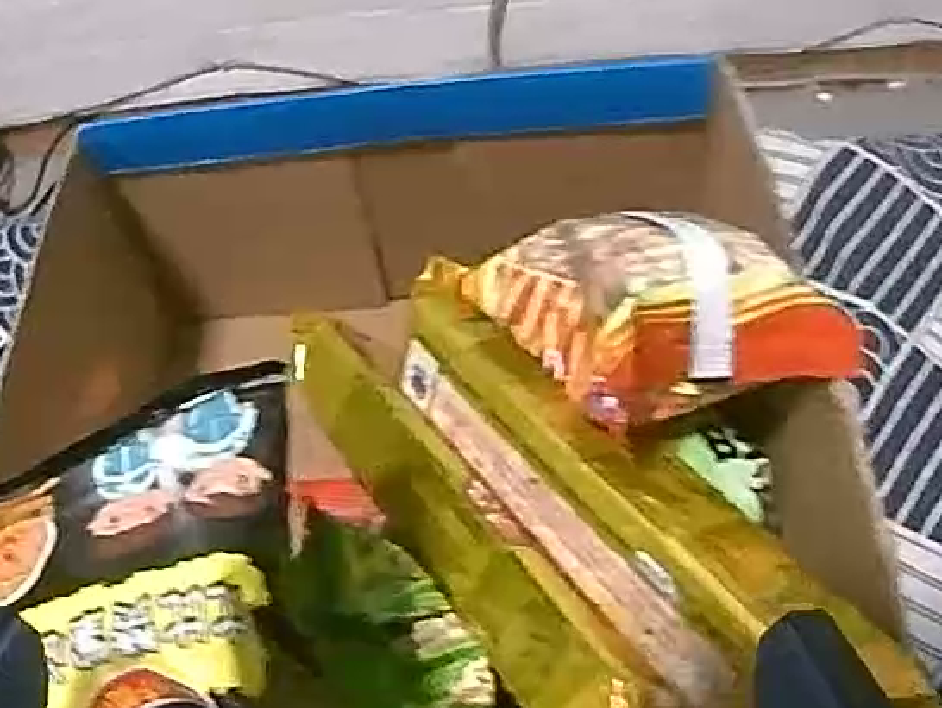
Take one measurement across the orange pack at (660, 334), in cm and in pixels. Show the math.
Actual size ≈ 5.7 cm
Endpoints: (630, 212), (683, 425)
Size in the image = sqrt((683 - 630)^2 + (425 - 212)^2) = 219 px
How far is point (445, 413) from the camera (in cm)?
31.5
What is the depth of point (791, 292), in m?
0.248
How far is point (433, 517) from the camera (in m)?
0.299
